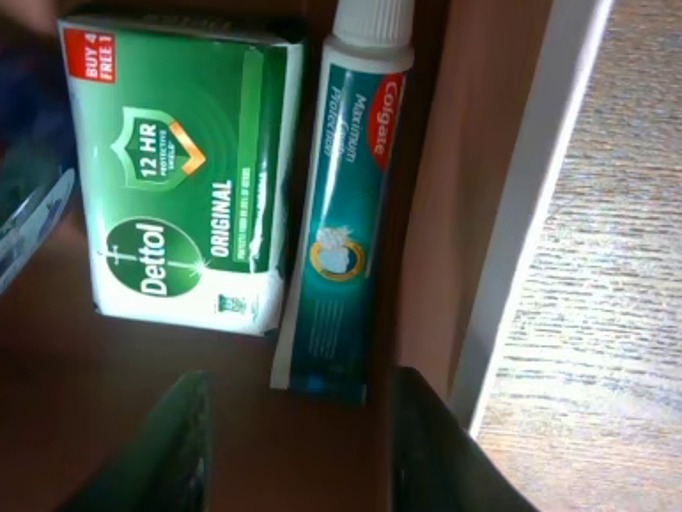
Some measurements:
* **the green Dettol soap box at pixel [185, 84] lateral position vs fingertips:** left: 0.9 inches
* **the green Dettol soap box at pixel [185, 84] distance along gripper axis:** 2.3 inches
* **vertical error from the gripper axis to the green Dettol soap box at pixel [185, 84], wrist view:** up: 1.5 inches
